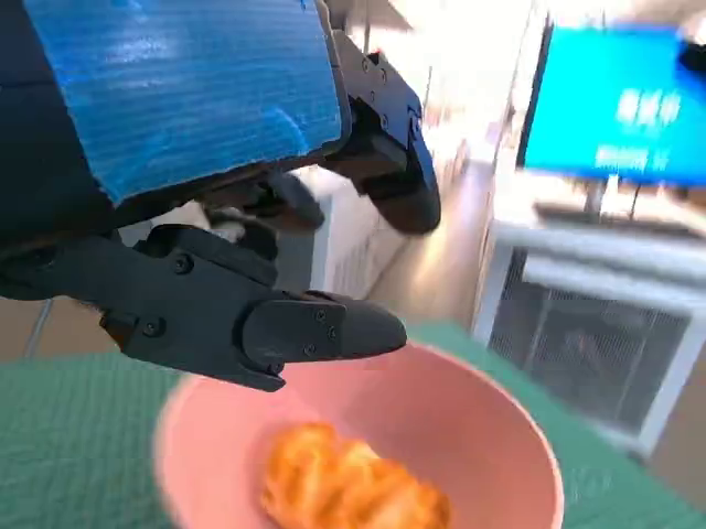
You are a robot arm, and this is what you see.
> Distance of the surface at column 466, row 413 from the lens? Use cm. Format: JSON
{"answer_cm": 27.9}
> Please compare the surface at column 161, row 333 and the surface at column 185, row 390 and say which is nearer to the camera. Format: JSON
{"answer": "surface at column 161, row 333"}
> Give me the depth of the surface at column 135, row 373. Use cm. Format: JSON
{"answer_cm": 38.5}
> Which object, the surface at column 512, row 203 or the bowl near column 519, row 442, has more distance to the camera? Format: JSON
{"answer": "surface at column 512, row 203"}
> What is the true 3D distance from the bowl near column 519, row 442 to the surface at column 185, row 390? Use cm. Format: JSON
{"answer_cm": 18.4}
> closer to camera: the surface at column 580, row 206 or the surface at column 124, row 438? Format: JSON
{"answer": "surface at column 124, row 438"}
> Quick check: how far is the surface at column 466, row 413 from the surface at column 512, row 203? Use cm. Format: JSON
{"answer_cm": 100.9}
